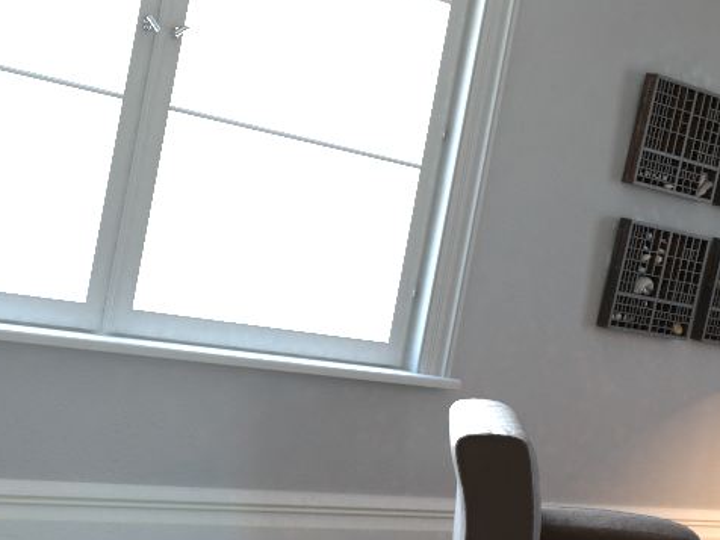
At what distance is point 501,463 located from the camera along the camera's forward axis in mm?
3154

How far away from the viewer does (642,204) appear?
5.10 m

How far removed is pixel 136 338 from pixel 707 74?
8.44 ft

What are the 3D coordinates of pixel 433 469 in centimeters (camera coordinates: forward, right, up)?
(463, 25, -69)

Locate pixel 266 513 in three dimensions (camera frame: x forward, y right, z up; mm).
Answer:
(4203, -292, -761)

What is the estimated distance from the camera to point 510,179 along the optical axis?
4.68 metres

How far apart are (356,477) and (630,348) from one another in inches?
52.4

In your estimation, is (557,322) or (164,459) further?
(557,322)

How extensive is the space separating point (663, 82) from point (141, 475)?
2430 millimetres

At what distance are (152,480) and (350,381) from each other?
2.47 ft

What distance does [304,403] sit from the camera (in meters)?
4.26

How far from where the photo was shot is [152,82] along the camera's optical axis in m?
3.82

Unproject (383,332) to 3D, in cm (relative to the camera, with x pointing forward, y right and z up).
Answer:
(467, 8, -22)

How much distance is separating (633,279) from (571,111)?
0.69 metres

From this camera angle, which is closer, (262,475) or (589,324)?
(262,475)

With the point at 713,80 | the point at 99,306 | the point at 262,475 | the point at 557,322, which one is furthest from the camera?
the point at 713,80

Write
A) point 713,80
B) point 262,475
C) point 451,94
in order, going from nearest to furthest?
point 262,475 → point 451,94 → point 713,80

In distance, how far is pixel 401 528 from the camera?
454 centimetres

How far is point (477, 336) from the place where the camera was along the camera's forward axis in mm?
4676

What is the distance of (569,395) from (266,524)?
1370mm

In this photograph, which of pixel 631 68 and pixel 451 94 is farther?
pixel 631 68

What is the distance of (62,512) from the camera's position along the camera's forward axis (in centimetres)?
377

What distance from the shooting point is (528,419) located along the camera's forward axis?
488 cm
